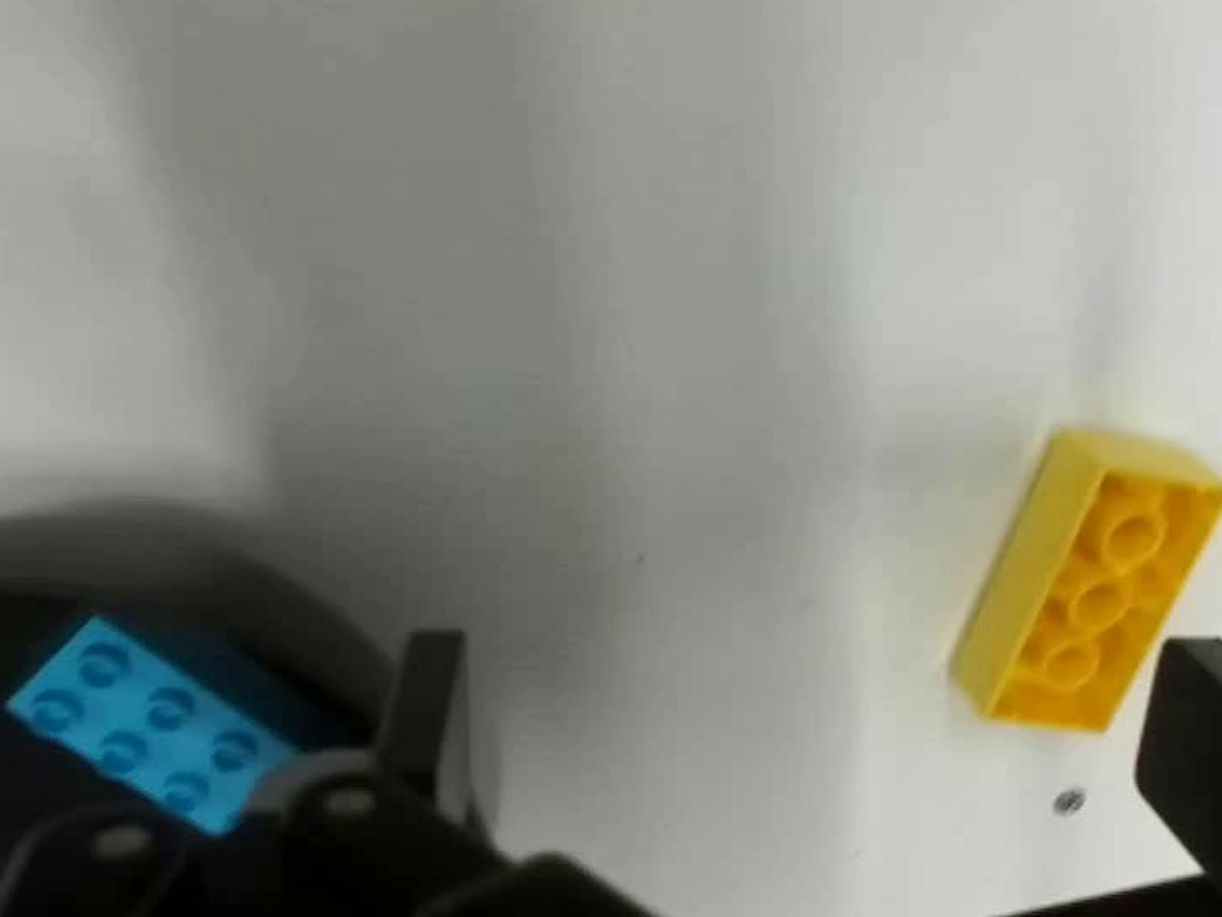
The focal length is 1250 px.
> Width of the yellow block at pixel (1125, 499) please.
About 1.5 inches
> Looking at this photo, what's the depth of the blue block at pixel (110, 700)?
About 10.1 inches
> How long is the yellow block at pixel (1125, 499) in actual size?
About 2.7 inches
